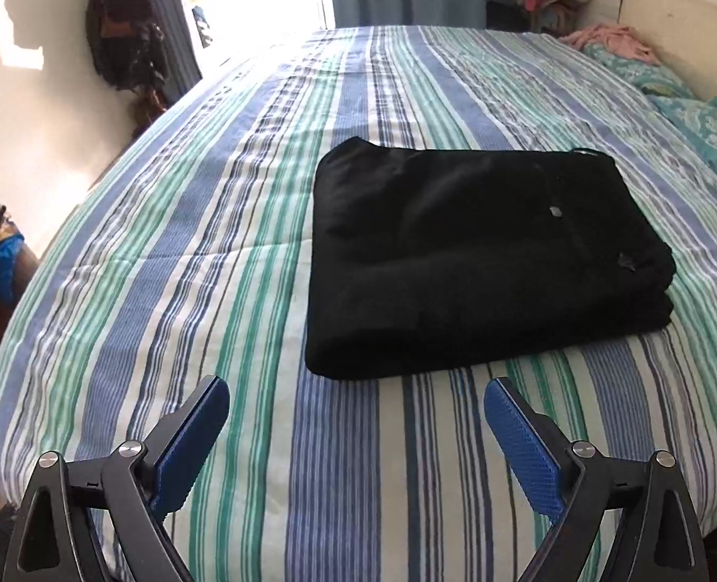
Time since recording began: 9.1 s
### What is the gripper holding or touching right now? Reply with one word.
Nothing

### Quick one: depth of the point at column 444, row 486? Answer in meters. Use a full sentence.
The range from the camera to the point at column 444, row 486 is 0.158 m.

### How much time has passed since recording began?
9.1 seconds have passed since recording began.

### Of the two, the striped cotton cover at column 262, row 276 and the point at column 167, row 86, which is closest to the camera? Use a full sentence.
When the striped cotton cover at column 262, row 276 and the point at column 167, row 86 are compared by distance to the camera, the closer is the striped cotton cover at column 262, row 276.

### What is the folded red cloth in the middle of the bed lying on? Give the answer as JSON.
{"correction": "the folded cloth is black, not red", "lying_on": "striped bedsheet"}

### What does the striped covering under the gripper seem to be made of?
It seems to be made of woven fabric, perhaps cotton.

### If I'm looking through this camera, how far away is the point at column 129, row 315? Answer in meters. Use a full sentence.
Seen from the camera, the point at column 129, row 315 lies at a depth of 0.267 m.

